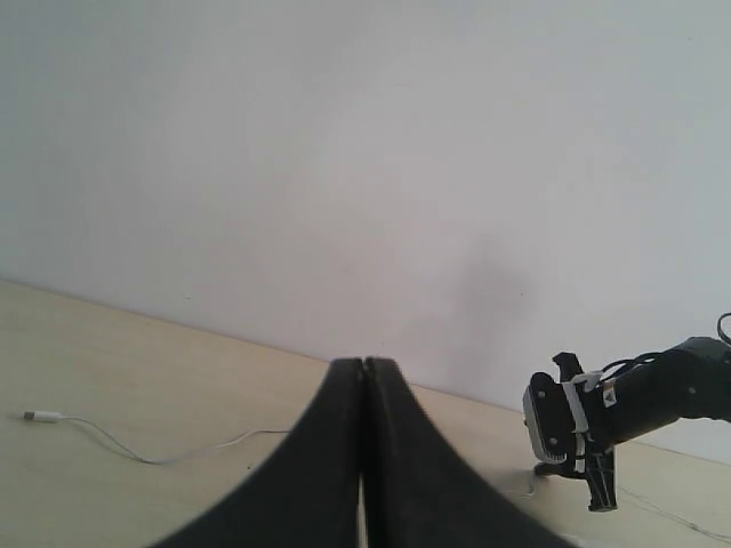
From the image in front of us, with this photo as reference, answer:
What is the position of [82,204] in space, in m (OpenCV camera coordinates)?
(-0.309, -0.048, 0.624)

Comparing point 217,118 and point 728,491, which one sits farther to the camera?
point 728,491

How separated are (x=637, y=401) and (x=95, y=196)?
0.57m

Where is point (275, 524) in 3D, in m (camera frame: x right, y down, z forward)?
(-0.009, 0.030, 0.061)

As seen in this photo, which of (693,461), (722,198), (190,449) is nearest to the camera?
(190,449)

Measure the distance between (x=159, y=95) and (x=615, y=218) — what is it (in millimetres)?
554

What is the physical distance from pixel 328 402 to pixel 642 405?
17.98 inches

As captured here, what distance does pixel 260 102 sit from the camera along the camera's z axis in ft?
1.99

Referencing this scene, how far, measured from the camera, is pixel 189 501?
43.0cm

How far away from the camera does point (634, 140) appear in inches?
26.50

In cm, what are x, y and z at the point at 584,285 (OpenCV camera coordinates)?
(28.8, 4.9, 73.7)

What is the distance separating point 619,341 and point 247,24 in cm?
62.7

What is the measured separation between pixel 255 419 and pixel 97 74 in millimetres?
385

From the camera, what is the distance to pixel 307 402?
2.054 ft

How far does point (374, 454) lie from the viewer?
9.0 cm

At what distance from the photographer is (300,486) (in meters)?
0.07

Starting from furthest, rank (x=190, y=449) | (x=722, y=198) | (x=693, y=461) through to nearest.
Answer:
(x=693, y=461) > (x=722, y=198) > (x=190, y=449)

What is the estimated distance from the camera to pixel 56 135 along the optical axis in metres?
0.60

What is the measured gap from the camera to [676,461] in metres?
0.84

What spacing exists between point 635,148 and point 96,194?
0.62 m

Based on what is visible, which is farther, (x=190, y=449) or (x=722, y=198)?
(x=722, y=198)

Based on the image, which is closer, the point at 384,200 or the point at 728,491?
the point at 384,200

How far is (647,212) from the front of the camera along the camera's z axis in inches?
27.97
